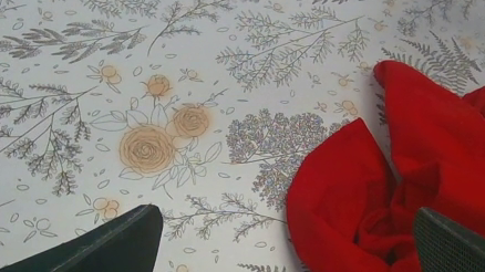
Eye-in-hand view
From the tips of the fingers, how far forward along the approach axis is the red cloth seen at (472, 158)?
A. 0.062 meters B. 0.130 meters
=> B. 0.130 meters
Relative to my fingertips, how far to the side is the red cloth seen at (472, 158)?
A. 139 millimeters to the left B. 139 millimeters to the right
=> B. 139 millimeters to the right
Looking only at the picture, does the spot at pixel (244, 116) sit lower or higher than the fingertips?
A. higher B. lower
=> A. higher
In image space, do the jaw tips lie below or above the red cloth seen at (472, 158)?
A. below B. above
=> A. below
